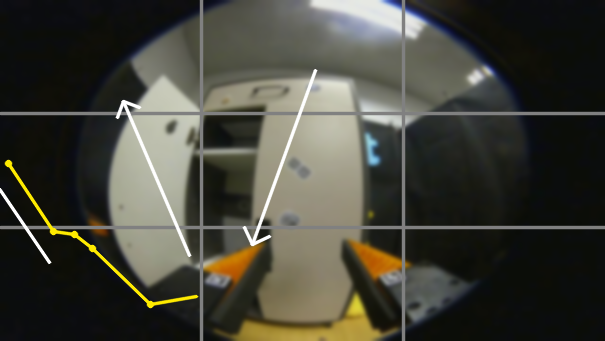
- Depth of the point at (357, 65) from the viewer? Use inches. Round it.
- about 48 inches
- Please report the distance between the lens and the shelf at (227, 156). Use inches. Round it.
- about 16 inches
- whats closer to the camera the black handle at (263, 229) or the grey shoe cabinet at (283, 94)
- the black handle
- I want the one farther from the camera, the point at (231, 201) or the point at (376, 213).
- the point at (376, 213)
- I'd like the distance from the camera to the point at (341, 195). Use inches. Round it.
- about 13 inches
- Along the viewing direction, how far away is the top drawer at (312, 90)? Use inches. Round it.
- about 16 inches
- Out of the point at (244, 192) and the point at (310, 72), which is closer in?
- the point at (244, 192)
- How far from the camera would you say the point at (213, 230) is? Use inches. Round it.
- about 20 inches
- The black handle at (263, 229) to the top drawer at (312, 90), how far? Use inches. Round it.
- about 18 inches
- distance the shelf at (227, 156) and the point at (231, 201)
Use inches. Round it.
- about 12 inches
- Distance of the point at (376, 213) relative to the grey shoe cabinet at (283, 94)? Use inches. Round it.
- about 37 inches
